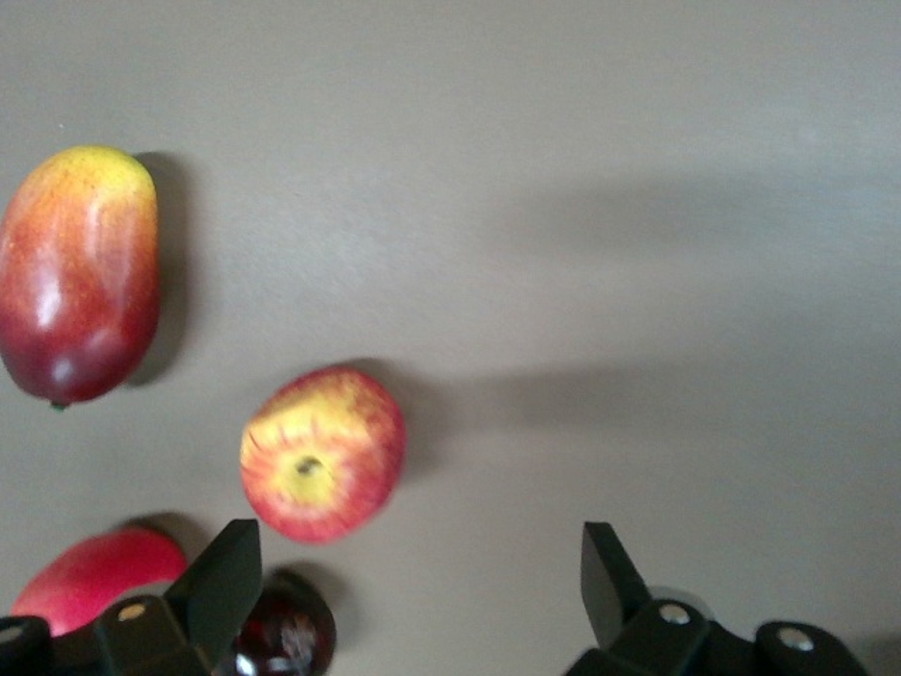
<question>Suppose a straight sweep across the picture passes the apple and then the pink-red fruit seen at (95, 578). Does it end on the left or right side?</question>
<answer>Left.</answer>
<question>With scissors working down from the picture's top, which of the pink-red fruit seen at (95, 578) or the mango do they reach first?</question>
<answer>The mango.</answer>
<question>From the viewpoint of someone facing the lens, which side is the small dark fruit seen at (285, 627) on when compared to the mango, left or right?</question>
<answer>Left.</answer>
<question>To touch the pink-red fruit seen at (95, 578) and then the apple, should the gripper travel to the left or right?</question>
<answer>Right.</answer>
<question>A robot computes the horizontal offset from the small dark fruit seen at (285, 627) to the mango in image pixels, with x increasing rightward. Is that offset positive or negative?</question>
<answer>Negative.</answer>
